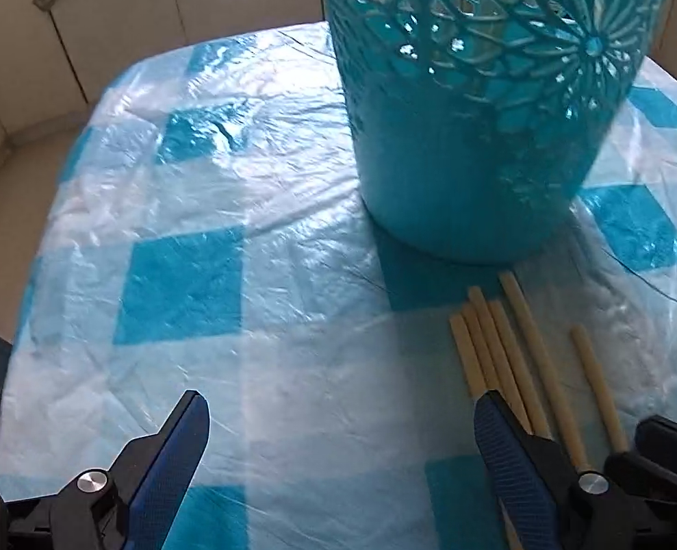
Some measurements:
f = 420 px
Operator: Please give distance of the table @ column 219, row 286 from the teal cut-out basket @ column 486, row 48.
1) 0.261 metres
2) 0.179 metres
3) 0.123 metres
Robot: 3) 0.123 metres
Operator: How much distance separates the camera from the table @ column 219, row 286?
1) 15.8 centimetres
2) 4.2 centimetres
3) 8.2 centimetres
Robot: 1) 15.8 centimetres
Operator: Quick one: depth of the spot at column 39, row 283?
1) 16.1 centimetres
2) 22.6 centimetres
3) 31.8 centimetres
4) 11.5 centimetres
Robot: 1) 16.1 centimetres
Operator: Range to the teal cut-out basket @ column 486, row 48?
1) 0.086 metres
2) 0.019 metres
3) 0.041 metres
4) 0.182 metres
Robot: 1) 0.086 metres
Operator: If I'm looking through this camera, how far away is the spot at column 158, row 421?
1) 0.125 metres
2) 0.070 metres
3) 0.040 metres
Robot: 1) 0.125 metres
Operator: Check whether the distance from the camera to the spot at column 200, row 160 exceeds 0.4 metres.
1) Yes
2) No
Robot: 2) No
